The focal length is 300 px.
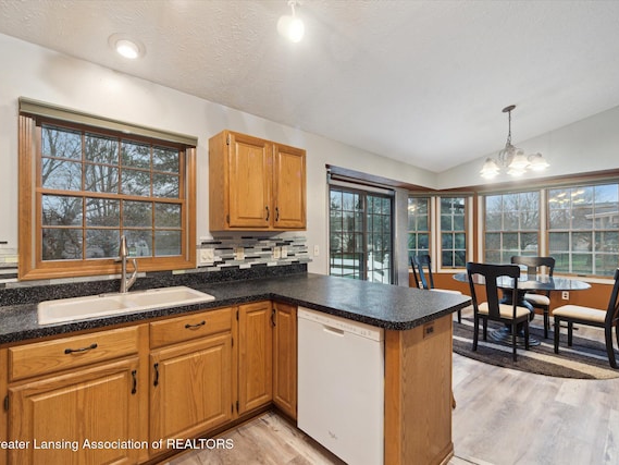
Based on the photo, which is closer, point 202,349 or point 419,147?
point 202,349

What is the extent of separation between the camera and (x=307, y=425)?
5.82ft

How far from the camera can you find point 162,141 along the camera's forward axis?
86.2 inches

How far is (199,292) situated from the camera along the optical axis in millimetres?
2007

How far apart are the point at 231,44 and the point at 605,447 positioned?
336 cm

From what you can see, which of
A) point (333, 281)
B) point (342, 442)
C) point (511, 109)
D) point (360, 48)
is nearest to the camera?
point (342, 442)

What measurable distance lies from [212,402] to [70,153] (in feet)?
6.00

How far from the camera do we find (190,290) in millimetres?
2071

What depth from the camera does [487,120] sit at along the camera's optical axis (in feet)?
11.6

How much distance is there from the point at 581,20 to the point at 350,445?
10.4 ft

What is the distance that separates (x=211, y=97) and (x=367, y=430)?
2.48m

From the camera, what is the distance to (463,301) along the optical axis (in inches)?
68.8

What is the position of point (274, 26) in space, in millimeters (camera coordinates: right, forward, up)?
(-215, 1791, 1248)

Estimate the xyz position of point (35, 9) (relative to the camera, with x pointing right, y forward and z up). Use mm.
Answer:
(-1419, 1483, 1152)

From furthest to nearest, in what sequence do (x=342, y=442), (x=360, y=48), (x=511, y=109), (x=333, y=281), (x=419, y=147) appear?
(x=419, y=147) → (x=511, y=109) → (x=333, y=281) → (x=360, y=48) → (x=342, y=442)

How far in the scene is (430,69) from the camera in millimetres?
2405

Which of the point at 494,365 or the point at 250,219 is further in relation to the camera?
the point at 494,365

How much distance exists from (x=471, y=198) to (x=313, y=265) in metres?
3.59

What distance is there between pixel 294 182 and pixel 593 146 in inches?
159

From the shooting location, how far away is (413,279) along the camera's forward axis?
5247 millimetres

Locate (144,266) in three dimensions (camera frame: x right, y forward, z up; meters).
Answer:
(-1.20, 2.10, -0.24)

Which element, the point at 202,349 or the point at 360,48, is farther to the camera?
the point at 360,48

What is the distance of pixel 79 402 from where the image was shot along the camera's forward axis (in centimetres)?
134
